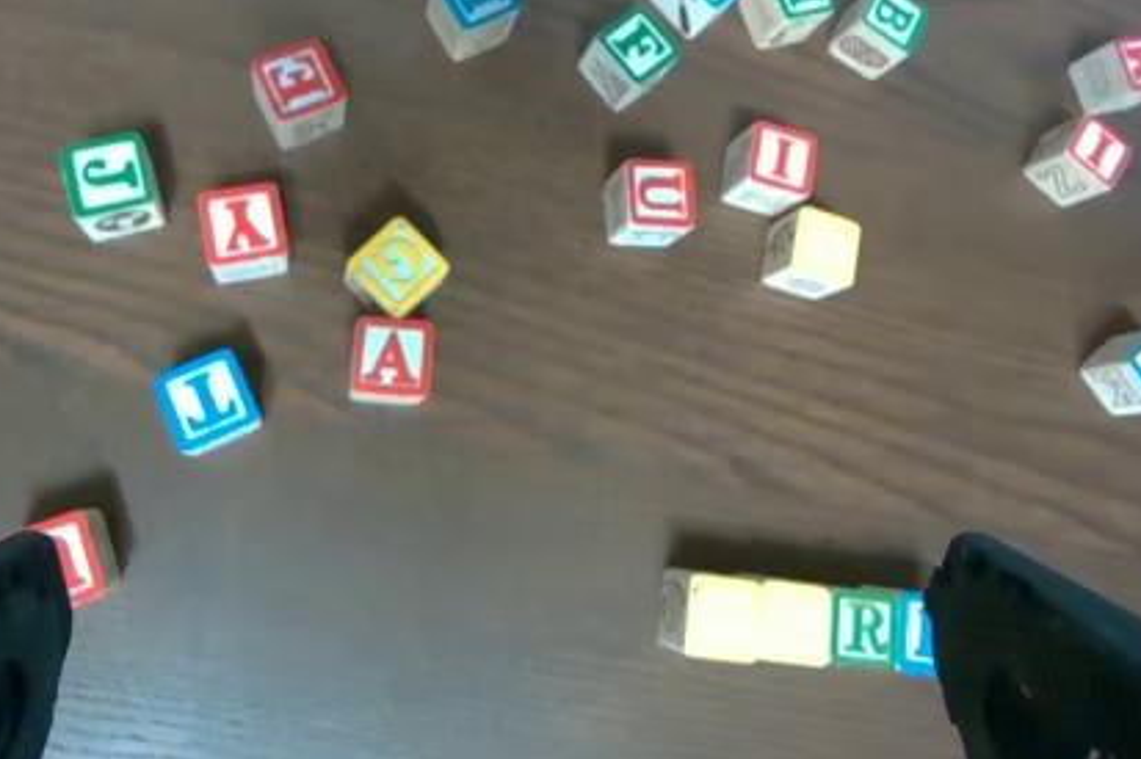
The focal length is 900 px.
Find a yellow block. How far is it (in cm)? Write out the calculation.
Position in the image: (797, 603)
Opposite edges: (793, 662), (800, 583)
Size in pixels = sqrt((800 - 793)^2 + (662 - 583)^2) = 79 px
Actual size ≈ 3.0 cm
Distance = focal length * actual size / size in pixels = 900 * 3.0 / 79 = 34.2 cm
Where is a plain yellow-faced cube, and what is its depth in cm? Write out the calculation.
Position in the image: (813, 238)
Opposite edges: (766, 245), (859, 260)
Size in pixels = sqrt((859 - 766)^2 + (260 - 245)^2) = 94 px
Actual size ≈ 4.0 cm
Distance = focal length * actual size / size in pixels = 900 * 4.0 / 94 = 38.3 cm
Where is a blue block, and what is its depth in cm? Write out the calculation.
Position in the image: (200, 390)
Opposite edges: (189, 361), (224, 443)
Size in pixels = sqrt((224 - 189)^2 + (443 - 361)^2) = 89 px
Actual size ≈ 3.3 cm
Distance = focal length * actual size / size in pixels = 900 * 3.3 / 89 = 33.4 cm
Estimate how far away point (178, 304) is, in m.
0.365
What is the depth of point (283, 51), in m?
0.399
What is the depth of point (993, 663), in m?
0.085
